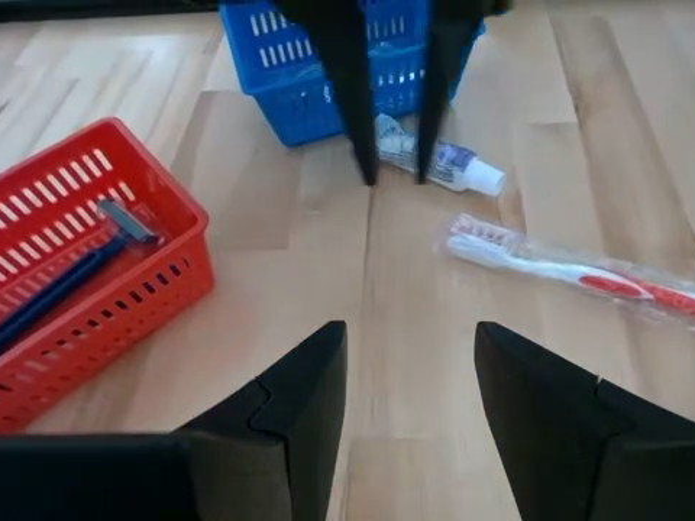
(1) the depth at the wrapped red-and-white toothbrush near [613, 282]?
Solution: 232 millimetres
(2) Under 620 millimetres from the camera, the dark blue razor near [49, 290]?
Solution: Yes
(3) Judge whether the point at [203, 212] lies more than 100 millimetres away from the camera.
Solution: Yes
(4) Guess how far the point at [12, 97] is from the lens.
Solution: 395 millimetres
(5) Which one's further back, the point at [533, 110] or the point at [394, 353]?
Solution: The point at [533, 110]
(6) Roughly how much farther back than the point at [423, 96] is the point at [581, 333]?
Solution: 68 millimetres
(7) Give me the depth of the point at [151, 145].
Solution: 342 millimetres
